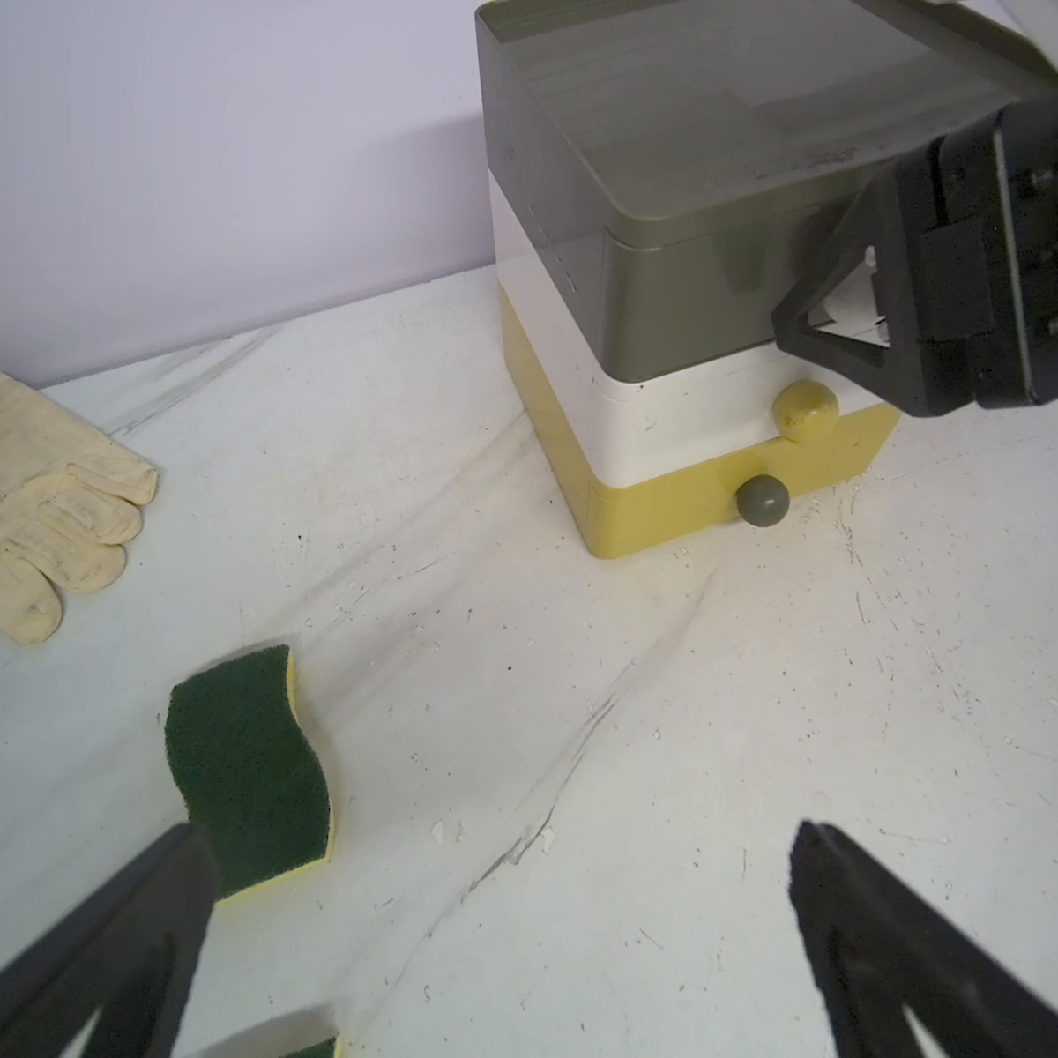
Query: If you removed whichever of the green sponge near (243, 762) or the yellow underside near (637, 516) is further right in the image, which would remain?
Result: The green sponge.
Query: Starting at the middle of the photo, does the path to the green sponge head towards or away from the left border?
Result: Towards.
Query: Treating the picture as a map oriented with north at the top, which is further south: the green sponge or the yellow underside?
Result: The green sponge.
